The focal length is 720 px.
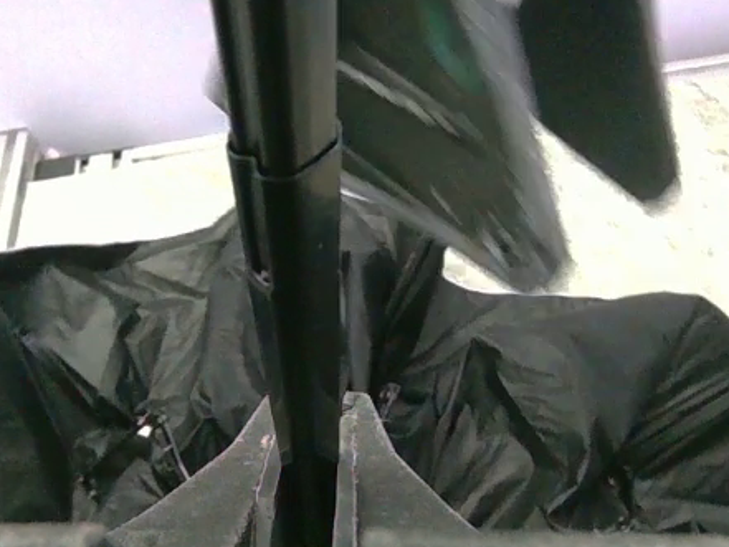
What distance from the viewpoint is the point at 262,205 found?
0.236 ft

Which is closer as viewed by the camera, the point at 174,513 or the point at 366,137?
the point at 174,513

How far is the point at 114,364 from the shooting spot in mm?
391

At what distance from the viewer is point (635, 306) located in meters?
0.429

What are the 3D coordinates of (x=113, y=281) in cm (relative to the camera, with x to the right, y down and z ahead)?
(-15.1, 0.5, 42.8)

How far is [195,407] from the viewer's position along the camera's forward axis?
1.246 feet

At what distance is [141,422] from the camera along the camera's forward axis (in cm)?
38.2

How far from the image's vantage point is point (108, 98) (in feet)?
2.061

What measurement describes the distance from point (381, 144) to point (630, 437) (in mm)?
300

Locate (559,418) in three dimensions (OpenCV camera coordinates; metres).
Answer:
(0.099, 0.074, 0.362)

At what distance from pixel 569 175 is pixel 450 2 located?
44.5 centimetres

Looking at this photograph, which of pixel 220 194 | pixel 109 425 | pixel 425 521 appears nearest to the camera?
pixel 425 521

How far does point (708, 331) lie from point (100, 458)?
350 mm

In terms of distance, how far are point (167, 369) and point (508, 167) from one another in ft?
0.982

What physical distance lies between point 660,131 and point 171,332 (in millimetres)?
292

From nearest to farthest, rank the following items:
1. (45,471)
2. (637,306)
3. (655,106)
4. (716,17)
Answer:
(655,106), (45,471), (637,306), (716,17)

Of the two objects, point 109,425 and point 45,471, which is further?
point 109,425

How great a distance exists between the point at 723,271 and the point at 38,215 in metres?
0.520

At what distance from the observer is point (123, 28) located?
22.81 inches

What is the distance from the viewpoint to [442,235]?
6.34 inches

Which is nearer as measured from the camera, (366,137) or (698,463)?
(366,137)

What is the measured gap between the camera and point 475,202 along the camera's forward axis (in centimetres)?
15.4

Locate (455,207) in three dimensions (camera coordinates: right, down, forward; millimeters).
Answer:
(19, -14, 157)
